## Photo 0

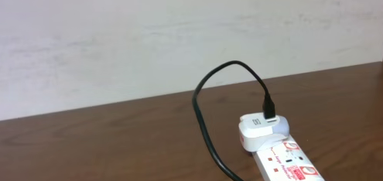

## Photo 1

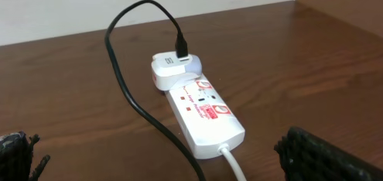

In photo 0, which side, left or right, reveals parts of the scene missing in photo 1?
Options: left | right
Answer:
left
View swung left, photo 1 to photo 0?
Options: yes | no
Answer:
yes
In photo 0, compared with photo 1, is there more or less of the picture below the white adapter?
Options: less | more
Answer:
less
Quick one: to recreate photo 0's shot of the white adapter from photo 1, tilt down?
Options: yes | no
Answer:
no
